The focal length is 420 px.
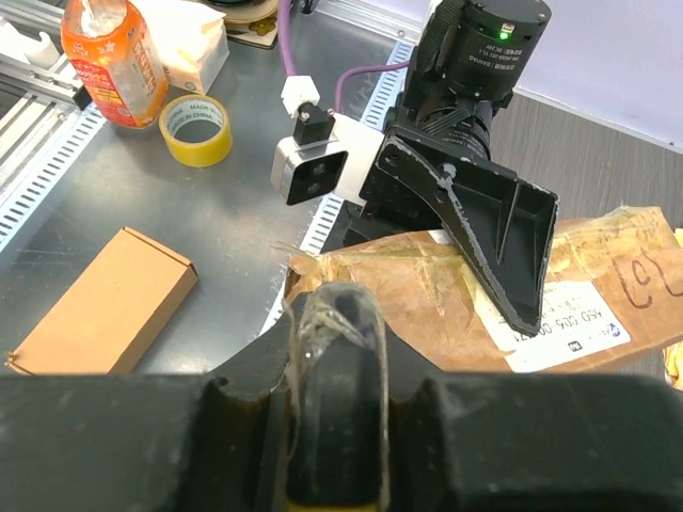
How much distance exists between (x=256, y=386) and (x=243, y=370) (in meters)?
0.01

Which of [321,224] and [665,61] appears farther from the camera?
[665,61]

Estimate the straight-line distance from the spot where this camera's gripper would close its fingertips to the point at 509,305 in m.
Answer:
0.09

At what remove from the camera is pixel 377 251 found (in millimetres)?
207

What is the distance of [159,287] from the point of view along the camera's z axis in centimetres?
46.5

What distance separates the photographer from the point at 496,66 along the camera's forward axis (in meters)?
0.26

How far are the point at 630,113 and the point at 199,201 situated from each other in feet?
2.47

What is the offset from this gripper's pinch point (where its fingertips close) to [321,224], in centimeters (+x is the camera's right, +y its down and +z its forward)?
(-2.6, -6.0, 42.3)

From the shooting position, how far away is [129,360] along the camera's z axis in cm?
45.8

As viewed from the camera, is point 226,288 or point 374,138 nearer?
point 374,138

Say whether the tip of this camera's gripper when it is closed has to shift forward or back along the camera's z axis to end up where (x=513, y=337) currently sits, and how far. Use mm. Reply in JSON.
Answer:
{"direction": "forward", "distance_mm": 43}

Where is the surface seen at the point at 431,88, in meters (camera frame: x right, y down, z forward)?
(0.066, -0.126, 0.312)

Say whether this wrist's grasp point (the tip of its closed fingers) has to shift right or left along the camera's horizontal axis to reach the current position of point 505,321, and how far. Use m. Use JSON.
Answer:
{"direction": "right", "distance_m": 0.079}

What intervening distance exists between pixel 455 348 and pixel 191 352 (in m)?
0.39

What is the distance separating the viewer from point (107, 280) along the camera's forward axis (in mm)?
460

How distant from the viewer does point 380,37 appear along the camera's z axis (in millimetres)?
731

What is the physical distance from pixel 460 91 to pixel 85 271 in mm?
427

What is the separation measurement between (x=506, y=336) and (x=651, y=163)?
678mm

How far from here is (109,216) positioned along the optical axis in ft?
1.79

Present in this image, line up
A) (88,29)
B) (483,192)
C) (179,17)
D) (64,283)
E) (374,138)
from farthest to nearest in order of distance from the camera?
(179,17)
(64,283)
(88,29)
(374,138)
(483,192)

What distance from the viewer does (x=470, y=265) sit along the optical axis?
8.24 inches

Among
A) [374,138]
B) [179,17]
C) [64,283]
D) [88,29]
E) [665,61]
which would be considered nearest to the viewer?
[374,138]

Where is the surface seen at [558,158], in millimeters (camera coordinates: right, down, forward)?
(345, -156, 665)

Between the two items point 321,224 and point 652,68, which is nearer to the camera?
point 321,224

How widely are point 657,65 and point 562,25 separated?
0.17 metres

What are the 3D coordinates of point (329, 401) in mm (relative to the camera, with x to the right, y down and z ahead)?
(-2, 21, 61)

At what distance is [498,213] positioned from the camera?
9.02 inches
